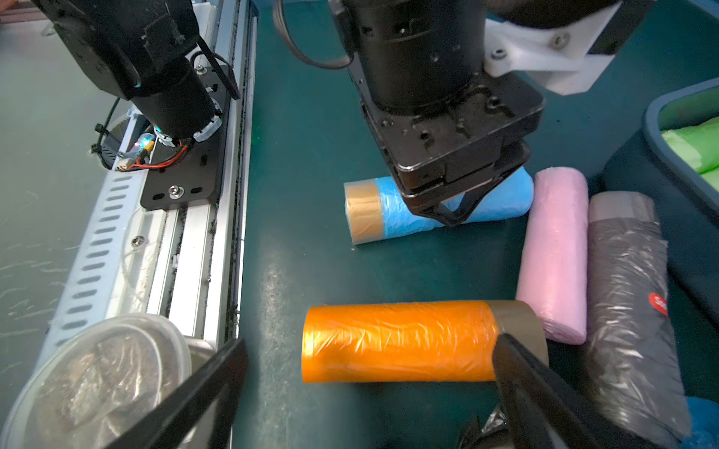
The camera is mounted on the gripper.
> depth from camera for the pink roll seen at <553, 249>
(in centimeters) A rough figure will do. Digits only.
19
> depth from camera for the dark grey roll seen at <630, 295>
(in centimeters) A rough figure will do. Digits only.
17
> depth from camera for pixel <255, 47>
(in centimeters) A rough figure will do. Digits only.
39
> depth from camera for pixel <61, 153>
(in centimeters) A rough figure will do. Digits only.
29
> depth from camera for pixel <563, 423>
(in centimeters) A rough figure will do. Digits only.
6
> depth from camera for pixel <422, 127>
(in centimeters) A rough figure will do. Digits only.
12
